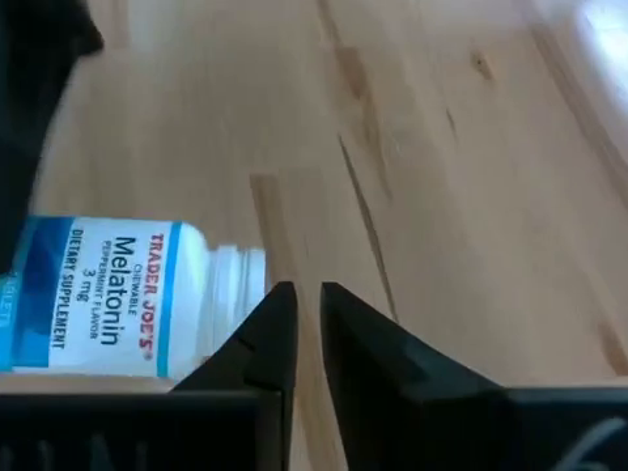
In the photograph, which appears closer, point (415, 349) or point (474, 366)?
point (415, 349)

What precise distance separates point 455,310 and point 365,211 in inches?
2.14

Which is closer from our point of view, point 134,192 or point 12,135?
point 12,135

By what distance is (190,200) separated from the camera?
0.585 feet

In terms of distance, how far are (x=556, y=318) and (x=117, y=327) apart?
0.167 m

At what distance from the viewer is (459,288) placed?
0.180 metres

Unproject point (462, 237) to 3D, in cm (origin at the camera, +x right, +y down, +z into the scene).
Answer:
(6.3, 0.1, 18.9)

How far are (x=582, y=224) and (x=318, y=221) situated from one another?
0.118m

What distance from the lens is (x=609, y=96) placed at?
230mm

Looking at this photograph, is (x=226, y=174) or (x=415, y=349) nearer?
(x=415, y=349)

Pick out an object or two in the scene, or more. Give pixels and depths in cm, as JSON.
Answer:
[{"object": "bottle", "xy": [102, 297], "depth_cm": 12.1}]

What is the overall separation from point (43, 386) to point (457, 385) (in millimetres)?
146

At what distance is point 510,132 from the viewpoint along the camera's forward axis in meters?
0.213

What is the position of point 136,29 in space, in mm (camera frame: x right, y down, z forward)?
(-90, -105, 209)

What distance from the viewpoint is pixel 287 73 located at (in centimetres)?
21.0

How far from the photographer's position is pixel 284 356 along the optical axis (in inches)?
2.69

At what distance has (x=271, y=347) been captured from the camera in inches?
2.79

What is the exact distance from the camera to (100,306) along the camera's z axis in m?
0.120
